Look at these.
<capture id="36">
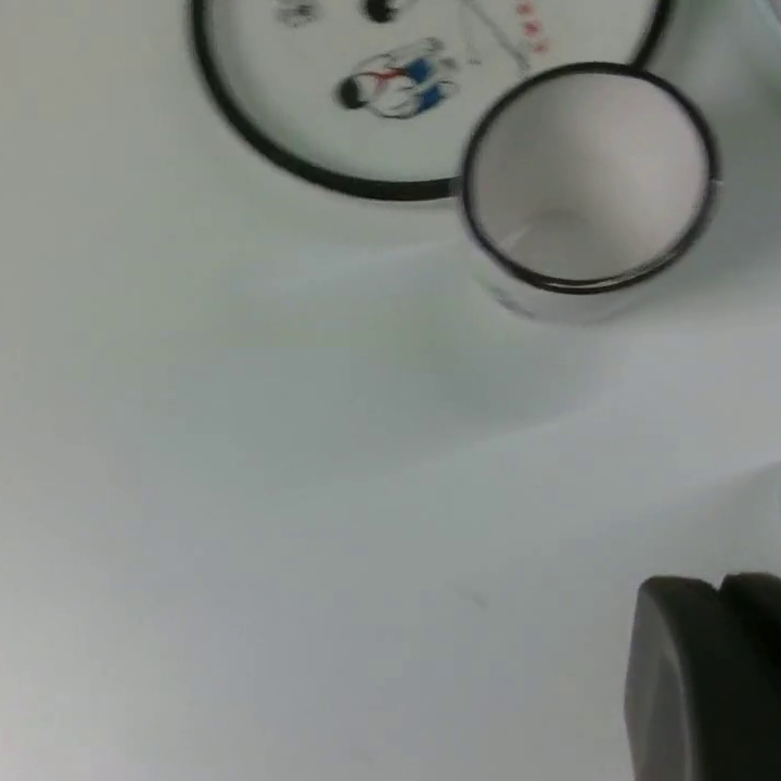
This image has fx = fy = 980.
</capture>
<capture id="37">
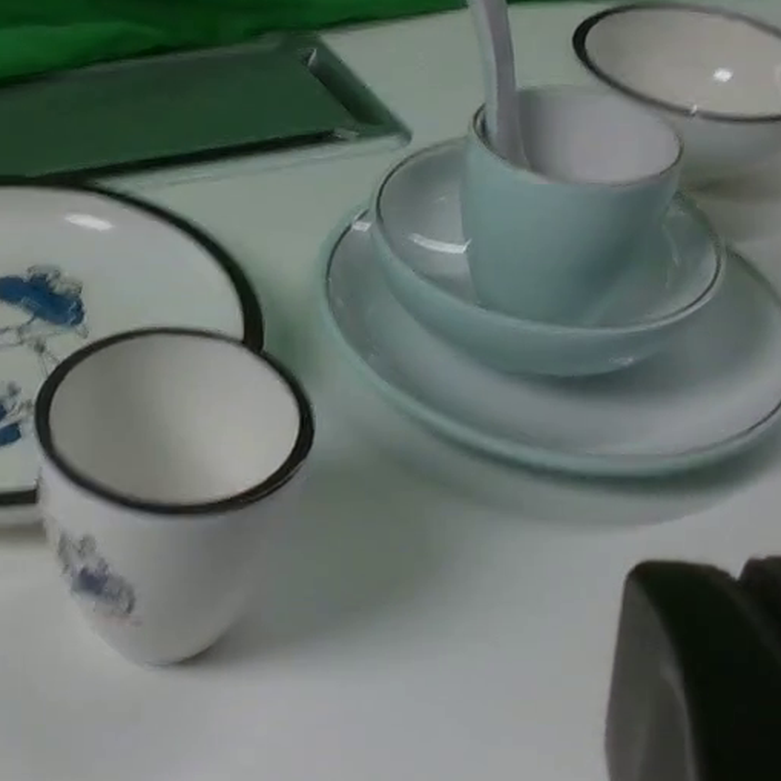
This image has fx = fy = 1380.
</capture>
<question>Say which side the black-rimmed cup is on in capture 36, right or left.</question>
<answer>Right.</answer>
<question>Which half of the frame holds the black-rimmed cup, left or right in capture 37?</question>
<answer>Left.</answer>
